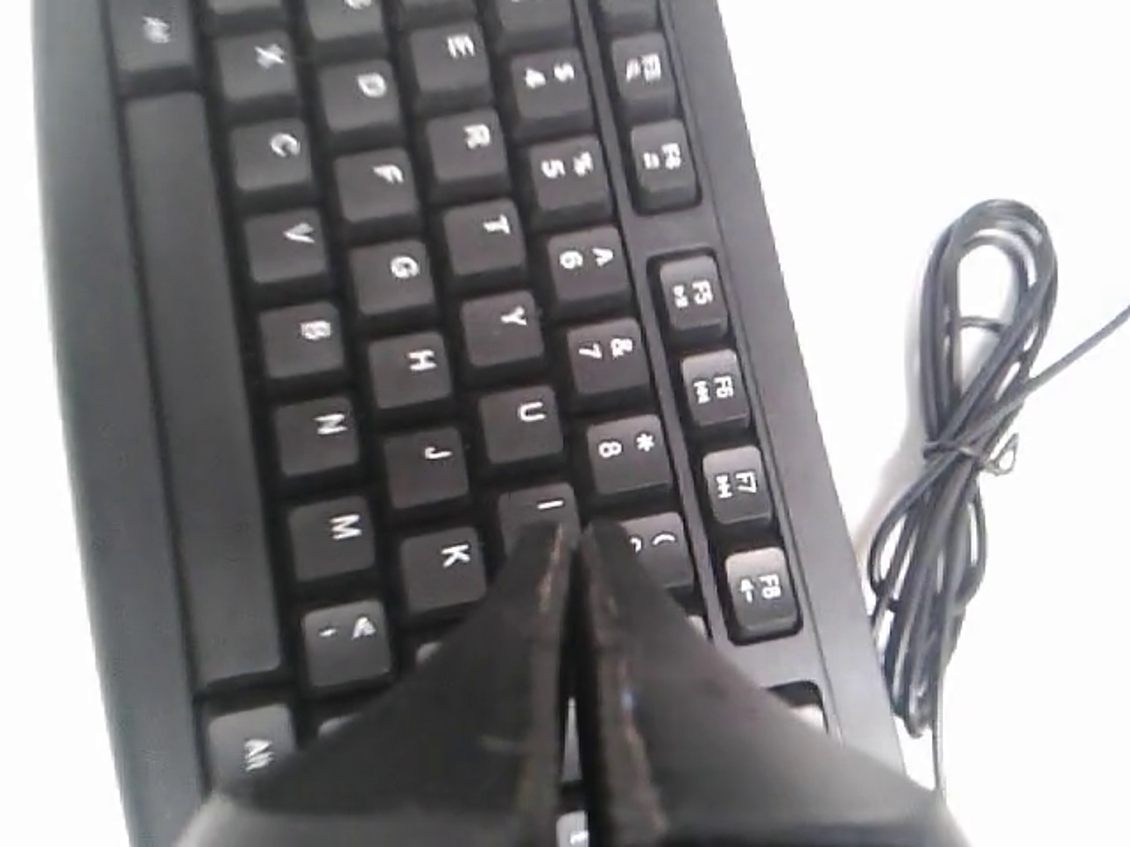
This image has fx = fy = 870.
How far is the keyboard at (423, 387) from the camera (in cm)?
16.9
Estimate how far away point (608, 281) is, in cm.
17.1
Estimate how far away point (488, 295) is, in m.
0.172
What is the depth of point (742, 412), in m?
0.167
